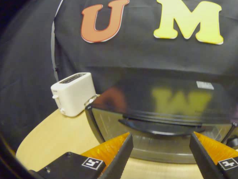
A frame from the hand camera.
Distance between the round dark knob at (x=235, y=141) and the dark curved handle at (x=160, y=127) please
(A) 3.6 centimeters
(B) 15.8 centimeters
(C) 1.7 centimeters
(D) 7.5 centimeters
B
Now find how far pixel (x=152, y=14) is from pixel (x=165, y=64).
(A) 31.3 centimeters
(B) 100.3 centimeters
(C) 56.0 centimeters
A
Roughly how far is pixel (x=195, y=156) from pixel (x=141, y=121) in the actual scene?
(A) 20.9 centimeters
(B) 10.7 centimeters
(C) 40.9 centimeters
B
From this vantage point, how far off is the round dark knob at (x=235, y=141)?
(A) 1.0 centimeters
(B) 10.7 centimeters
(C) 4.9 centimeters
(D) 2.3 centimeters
B
